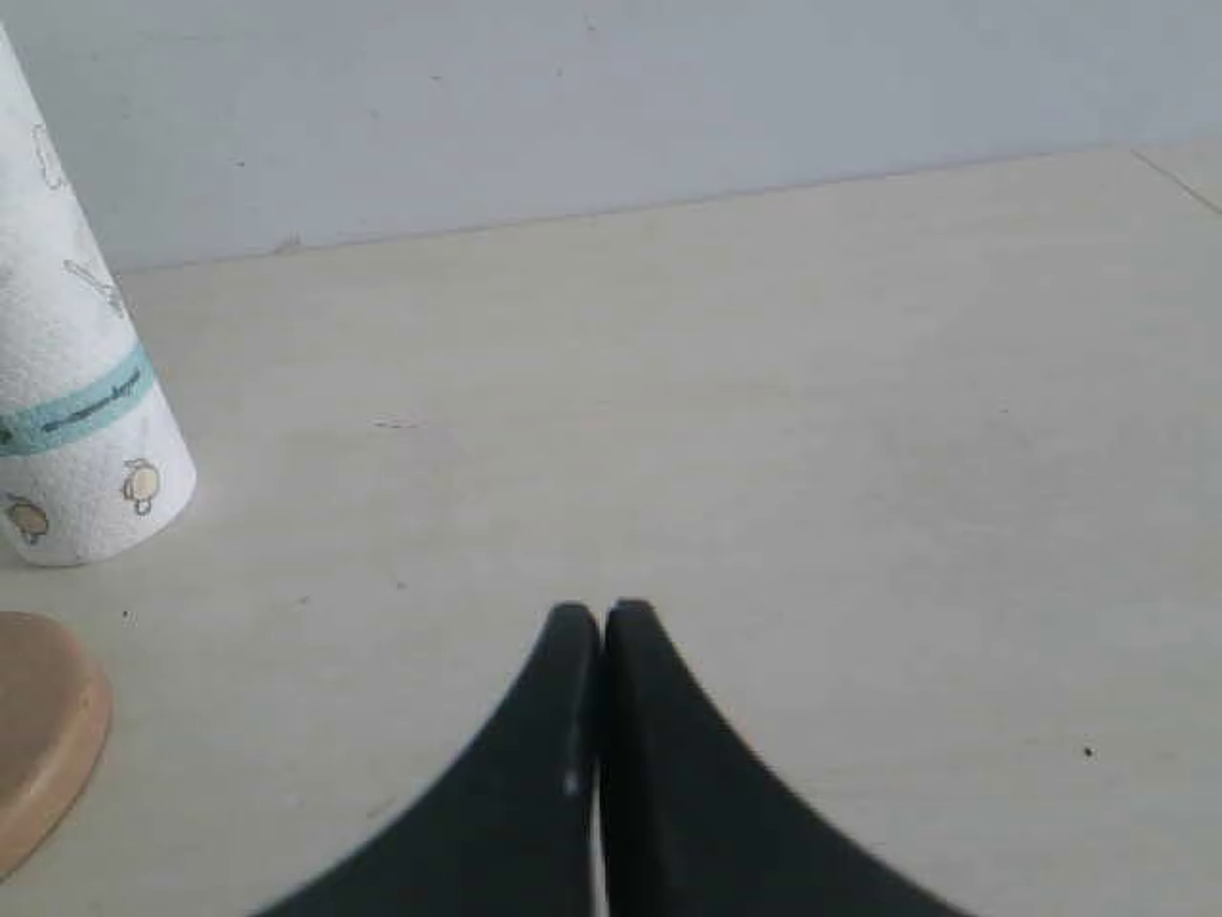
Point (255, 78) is 119 mm above the table.
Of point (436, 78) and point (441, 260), point (436, 78) is higher.
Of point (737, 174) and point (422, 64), point (422, 64) is higher.
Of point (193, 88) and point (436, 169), point (436, 169) is lower.
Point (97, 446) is 51 mm above the table.
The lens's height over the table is 263 mm.
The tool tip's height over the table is 168 mm.
